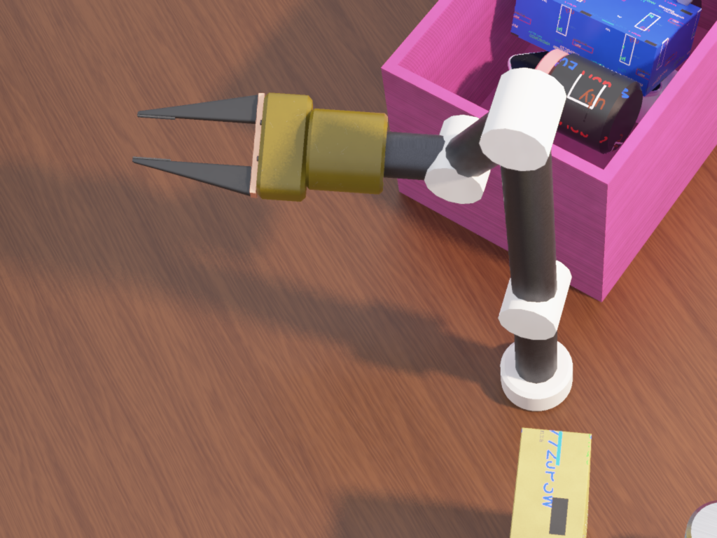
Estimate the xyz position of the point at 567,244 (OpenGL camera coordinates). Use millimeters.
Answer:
(211, 25, -1631)

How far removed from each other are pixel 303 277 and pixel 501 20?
1.159 feet

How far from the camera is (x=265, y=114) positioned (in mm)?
1452

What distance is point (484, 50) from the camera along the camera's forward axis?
69.21 inches

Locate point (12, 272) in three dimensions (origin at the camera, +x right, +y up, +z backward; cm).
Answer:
(-38.1, -0.3, -177.7)

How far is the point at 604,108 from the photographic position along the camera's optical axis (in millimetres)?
1588

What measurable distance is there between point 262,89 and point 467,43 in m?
0.281

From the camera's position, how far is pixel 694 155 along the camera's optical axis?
171.1 cm

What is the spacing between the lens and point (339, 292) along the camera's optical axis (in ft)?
5.643

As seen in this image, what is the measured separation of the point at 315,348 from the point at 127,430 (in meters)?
0.212

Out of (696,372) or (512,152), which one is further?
(696,372)

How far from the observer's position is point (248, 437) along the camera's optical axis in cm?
164.3

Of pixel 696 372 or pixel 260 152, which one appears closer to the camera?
pixel 260 152

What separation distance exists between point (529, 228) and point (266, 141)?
0.255 m

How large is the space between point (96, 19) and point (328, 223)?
0.424 meters

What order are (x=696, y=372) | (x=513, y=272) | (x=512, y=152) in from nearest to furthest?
1. (x=512, y=152)
2. (x=513, y=272)
3. (x=696, y=372)

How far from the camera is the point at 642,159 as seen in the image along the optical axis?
155.0 cm

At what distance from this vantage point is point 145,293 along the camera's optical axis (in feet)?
5.723

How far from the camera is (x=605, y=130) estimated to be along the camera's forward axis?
1.594 m

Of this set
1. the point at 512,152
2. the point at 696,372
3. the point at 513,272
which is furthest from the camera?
the point at 696,372

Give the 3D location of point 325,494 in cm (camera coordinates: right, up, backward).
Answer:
(-3.2, -22.4, -160.2)

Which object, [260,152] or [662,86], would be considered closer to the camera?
[260,152]

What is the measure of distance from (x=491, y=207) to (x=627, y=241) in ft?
0.471
